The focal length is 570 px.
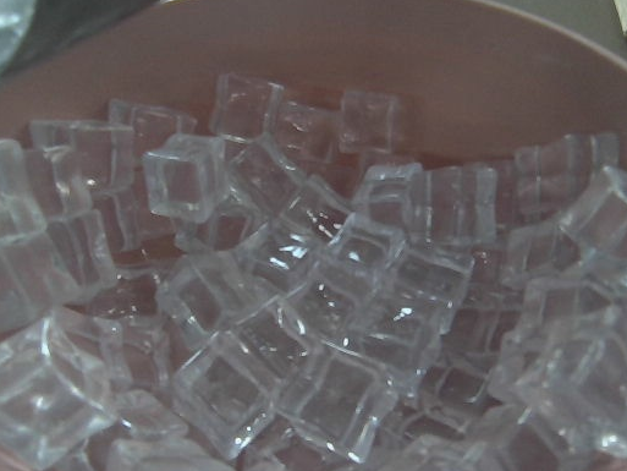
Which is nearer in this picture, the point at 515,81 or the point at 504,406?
the point at 504,406

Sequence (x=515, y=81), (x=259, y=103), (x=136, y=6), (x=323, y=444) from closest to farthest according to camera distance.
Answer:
(x=136, y=6), (x=323, y=444), (x=515, y=81), (x=259, y=103)

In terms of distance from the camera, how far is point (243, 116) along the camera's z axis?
21.8 centimetres

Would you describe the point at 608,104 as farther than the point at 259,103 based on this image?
No

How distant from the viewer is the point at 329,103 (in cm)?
22.4

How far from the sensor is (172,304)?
197mm

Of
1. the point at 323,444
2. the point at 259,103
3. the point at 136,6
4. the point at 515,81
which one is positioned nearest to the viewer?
the point at 136,6

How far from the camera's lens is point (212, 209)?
0.694 ft

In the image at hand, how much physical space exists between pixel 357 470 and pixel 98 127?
0.141m

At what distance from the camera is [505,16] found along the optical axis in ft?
0.626

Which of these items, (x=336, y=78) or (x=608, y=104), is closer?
(x=608, y=104)

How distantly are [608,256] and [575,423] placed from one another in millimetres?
51

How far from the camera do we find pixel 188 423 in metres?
0.174

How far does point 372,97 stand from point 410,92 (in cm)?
1.4

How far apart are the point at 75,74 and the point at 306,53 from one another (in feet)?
0.270

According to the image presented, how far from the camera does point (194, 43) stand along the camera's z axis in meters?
0.208

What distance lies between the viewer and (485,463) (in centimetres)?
12.3

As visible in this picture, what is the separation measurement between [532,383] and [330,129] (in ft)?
0.417

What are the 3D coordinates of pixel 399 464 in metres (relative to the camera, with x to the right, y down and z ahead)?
(0.020, 0.054, 0.134)

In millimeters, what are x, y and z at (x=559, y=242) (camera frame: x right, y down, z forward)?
(75, 2, 175)

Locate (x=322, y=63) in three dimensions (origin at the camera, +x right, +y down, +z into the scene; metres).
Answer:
(0.003, -0.065, 0.217)

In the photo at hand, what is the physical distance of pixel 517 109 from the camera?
0.201 metres

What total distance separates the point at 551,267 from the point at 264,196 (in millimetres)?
104
